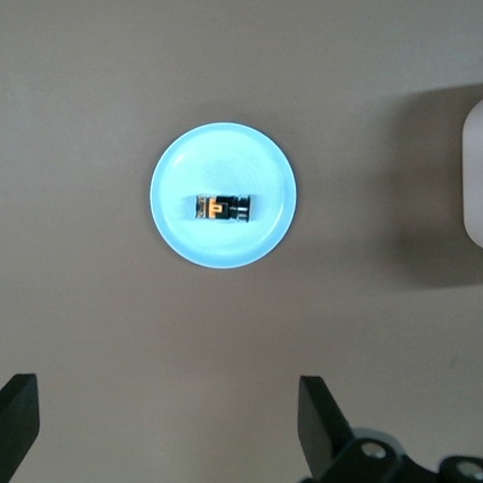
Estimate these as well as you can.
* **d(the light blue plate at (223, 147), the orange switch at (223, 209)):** 8.2 cm
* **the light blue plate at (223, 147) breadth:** 18.7 cm
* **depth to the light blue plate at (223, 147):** 56.9 cm
